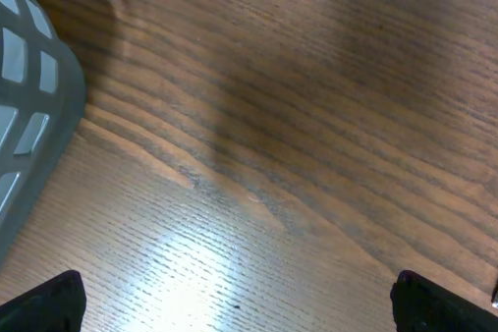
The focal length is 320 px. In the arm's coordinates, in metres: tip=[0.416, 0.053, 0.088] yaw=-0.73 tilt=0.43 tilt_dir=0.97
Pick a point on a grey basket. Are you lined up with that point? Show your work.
Grey basket: at (2, 80)
Spot straight below the gripper: (244, 228)
Gap right in the picture ≈ -0.089 m
Gap up in the picture ≈ 0.069 m
Picture right, in the arm's axes = (cos(yaw), sin(yaw)) = (cos(-0.73), sin(-0.73)) = (0.745, -0.667)
Picture up, in the arm's axes = (-sin(yaw), cos(yaw)) = (0.667, 0.745)
Move = gap right × picture right + gap up × picture up = -0.089 × (0.745, -0.667) + 0.069 × (0.667, 0.745) = (-0.020, 0.111) m
New position = tip + move = (0.416, 0.053) + (-0.020, 0.111) = (0.396, 0.164) m
Distance to move = √((-0.020)² + 0.111²) = 0.113 m
Lined up (within 0.02 m)? 0.113 ≥ 0.02, so no
